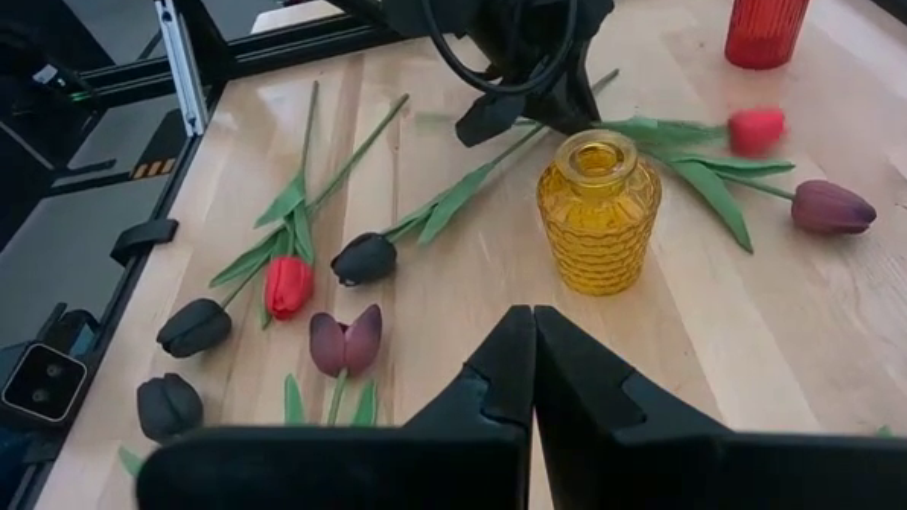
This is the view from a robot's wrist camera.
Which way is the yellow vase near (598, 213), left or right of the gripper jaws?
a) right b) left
a)

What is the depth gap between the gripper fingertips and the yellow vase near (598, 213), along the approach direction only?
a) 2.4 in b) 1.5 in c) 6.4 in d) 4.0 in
c)

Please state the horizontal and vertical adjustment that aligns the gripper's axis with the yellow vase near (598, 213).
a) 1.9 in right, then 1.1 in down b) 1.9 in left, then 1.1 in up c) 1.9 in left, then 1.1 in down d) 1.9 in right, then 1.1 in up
a)

